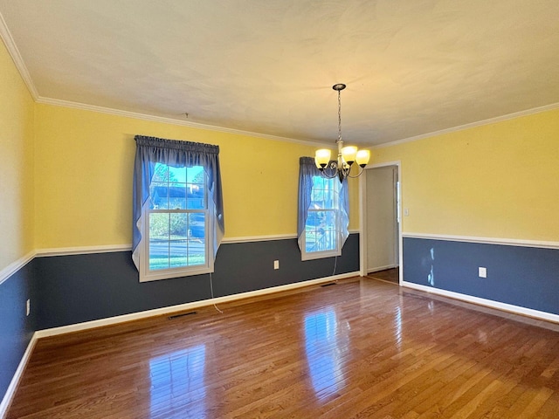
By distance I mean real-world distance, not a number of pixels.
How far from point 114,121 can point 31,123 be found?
759mm

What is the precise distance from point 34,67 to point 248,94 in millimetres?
1781

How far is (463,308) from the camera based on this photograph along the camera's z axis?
371 cm

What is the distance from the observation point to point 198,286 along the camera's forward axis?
12.8 feet

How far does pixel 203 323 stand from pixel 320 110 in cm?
285

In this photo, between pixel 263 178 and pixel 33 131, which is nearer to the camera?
pixel 33 131

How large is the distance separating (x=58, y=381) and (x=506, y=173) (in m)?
5.17

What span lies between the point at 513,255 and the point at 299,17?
380 cm

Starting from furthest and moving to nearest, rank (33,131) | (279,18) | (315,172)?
(315,172)
(33,131)
(279,18)

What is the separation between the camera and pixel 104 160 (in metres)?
3.28

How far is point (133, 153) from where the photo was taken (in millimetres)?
3457

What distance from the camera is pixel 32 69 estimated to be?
92.9 inches

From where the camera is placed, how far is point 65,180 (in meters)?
3.08

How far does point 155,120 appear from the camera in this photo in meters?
3.58

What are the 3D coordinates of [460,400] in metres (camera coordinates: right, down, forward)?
(1.25, 1.32, 1.97)

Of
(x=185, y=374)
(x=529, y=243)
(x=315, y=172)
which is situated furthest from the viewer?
(x=315, y=172)

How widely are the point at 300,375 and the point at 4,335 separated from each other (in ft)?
6.92

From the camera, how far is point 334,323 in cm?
330

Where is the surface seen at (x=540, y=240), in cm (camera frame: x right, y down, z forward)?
(309, 37, 338)

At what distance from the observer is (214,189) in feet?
12.8

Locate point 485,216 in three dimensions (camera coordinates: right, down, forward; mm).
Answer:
(2777, 100, 3852)

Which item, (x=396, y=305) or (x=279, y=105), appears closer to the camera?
(x=279, y=105)

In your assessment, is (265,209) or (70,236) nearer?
(70,236)
